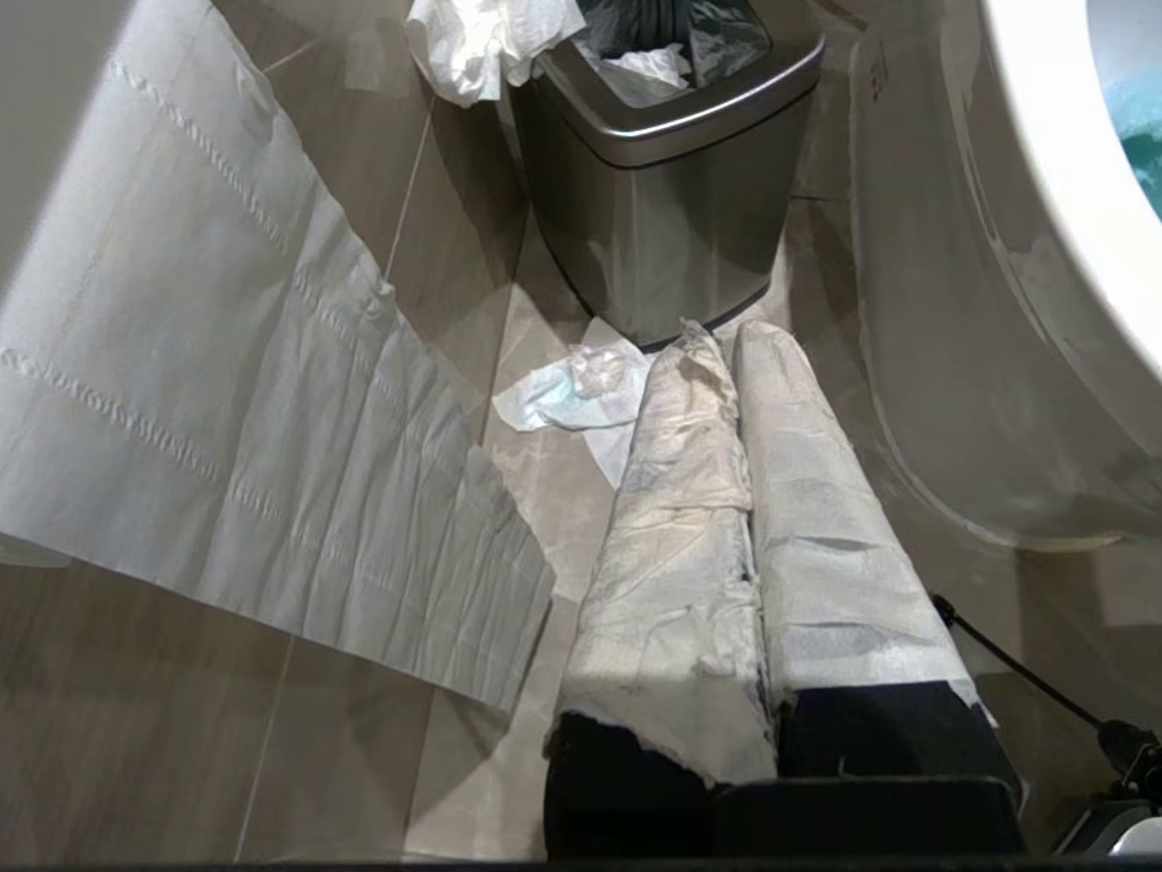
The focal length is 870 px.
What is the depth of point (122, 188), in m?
0.155
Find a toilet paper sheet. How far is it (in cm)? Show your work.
Location: (124, 313)
Endpoints: (94, 563), (252, 60)
Apparent span = sqrt((252 - 94)^2 + (563 - 60)^2) = 527 px
True span: about 10.6 cm
Depth = focal length * true span / apparent span = 870 * 10.6 / 527 = 17.5 cm
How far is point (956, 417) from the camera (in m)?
0.663
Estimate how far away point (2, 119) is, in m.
0.143
